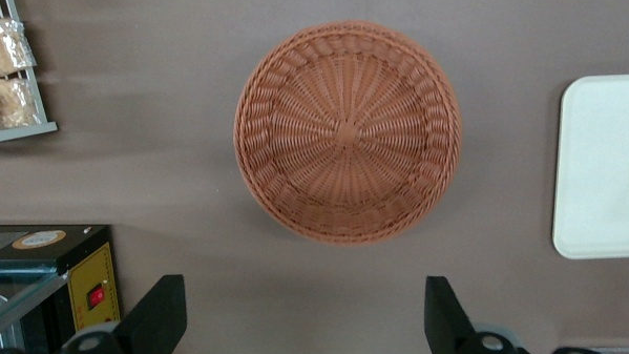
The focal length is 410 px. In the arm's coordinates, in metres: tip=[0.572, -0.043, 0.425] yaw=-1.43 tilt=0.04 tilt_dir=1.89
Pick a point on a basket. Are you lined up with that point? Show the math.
Basket: pixel (349, 130)
Spot straight below the gripper: (339, 137)
Error right in the picture ~ 0.014 m
Error up in the picture ~ 0.010 m
Picture right, in the arm's axes = (cos(yaw), sin(yaw)) = (cos(-1.43), sin(-1.43)) = (0.140, -0.990)
Picture up, in the arm's axes = (-sin(yaw), cos(yaw)) = (0.990, 0.140)
Move = error right * picture right + error up * picture up = 0.014 * (0.140, -0.990) + 0.010 * (0.990, 0.140) = (0.012, -0.012) m
New position = tip + move = (0.572, -0.043) + (0.012, -0.012) = (0.584, -0.055) m
Distance to move = sqrt(0.012**2 + (-0.012)**2) = 0.017 m
Lined up (within 0.02 m)? 0.017 < 0.02, so yes
